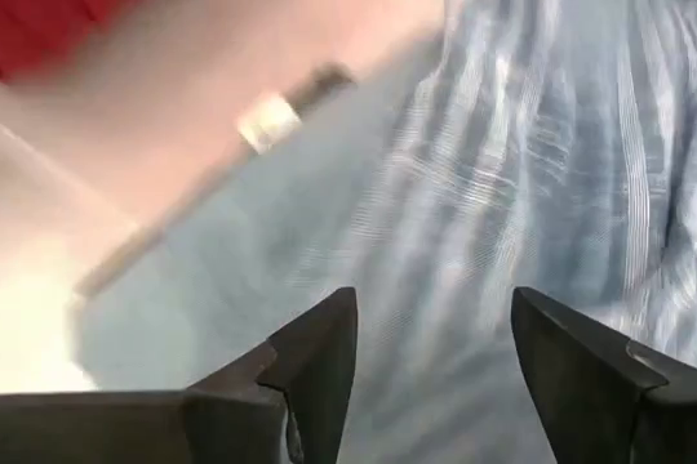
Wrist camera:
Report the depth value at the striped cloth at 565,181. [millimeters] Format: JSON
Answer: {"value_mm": 302}
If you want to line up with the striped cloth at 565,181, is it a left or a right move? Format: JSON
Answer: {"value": "right"}
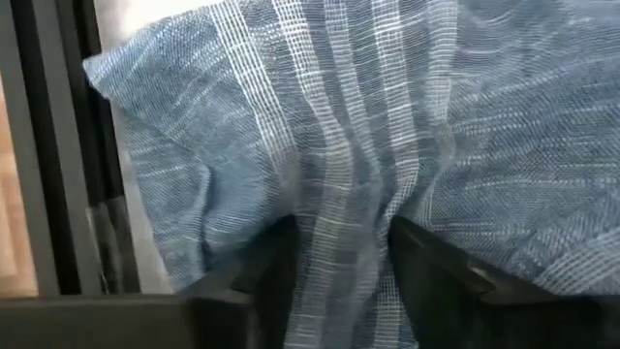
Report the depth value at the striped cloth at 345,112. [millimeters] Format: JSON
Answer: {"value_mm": 107}
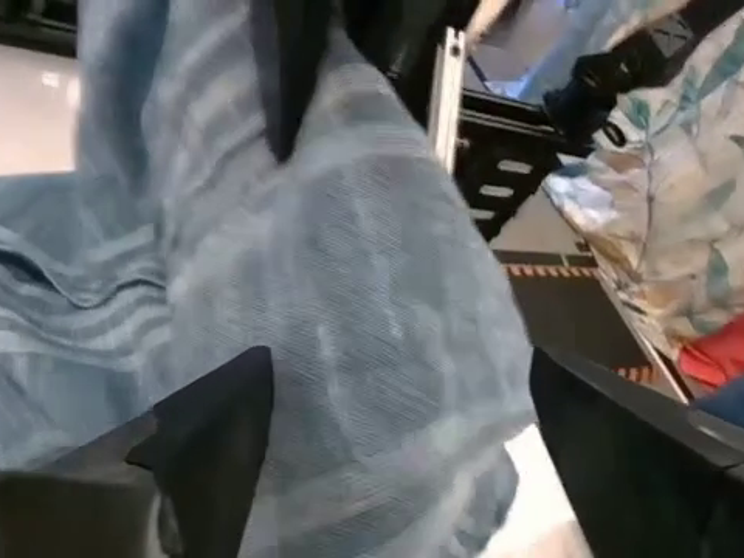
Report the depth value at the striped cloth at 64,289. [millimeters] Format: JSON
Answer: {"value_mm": 263}
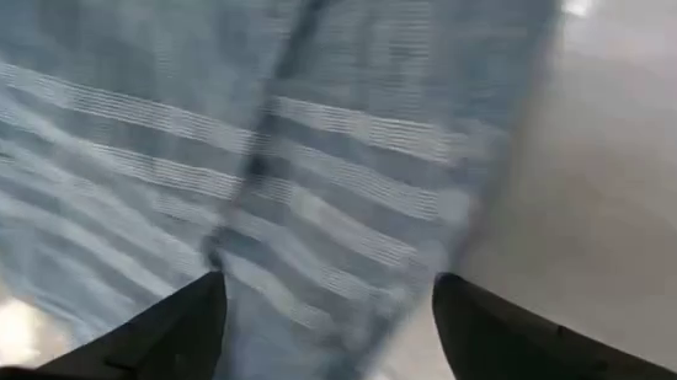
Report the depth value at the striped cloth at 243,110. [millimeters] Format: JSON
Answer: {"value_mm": 138}
